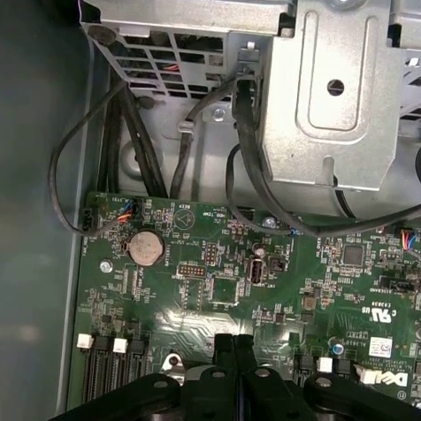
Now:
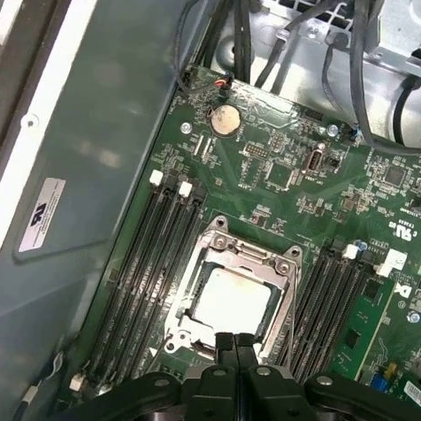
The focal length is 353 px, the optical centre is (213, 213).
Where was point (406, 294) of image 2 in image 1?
[403, 383]
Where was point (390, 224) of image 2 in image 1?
[363, 309]
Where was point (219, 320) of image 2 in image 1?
out of view
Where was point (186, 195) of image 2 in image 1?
[123, 351]
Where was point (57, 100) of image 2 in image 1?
out of view
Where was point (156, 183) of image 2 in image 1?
[86, 347]
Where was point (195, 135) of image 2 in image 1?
[118, 272]
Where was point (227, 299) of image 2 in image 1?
out of view
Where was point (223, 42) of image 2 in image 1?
[124, 150]
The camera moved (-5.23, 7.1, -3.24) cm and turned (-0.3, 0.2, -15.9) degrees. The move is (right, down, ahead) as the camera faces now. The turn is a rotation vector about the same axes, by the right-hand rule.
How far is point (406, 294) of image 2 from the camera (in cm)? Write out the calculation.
Match in image 1: (403, 383)
Lens distortion: small
Corrected for the turn = (403, 383) rotated by (0.3, -0.2, 15.9) degrees = (348, 426)
Parallax in y = 426 − 294 = 132 px
Pixels from centre = 426 − 213 = 213 px
Depth = (focal length × move down − pixels from centre × move ahead) ÷ parallax = (353 × 7.1 − 213 × (-3.24)) ÷ 132 = (2506.3 − (-690.12)) ÷ 132 = 3196.42 ÷ 132 = 24.2 cm
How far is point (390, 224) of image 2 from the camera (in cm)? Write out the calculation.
Match in image 1: (363, 309)
Lens distortion: small
Corrected for the turn = (363, 309) rotated by (0.3, -0.2, 15.9) degrees = (330, 344)
Parallax in y = 344 − 224 = 120 px
Pixels from centre = 344 − 213 = 131 px
Depth = (focal length × move down − pixels from centre × move ahead) ÷ parallax = (353 × 7.1 − 131 × (-3.24)) ÷ 120 = (2506.3 − (-424.44)) ÷ 120 = 2930.74 ÷ 120 = 24.4 cm
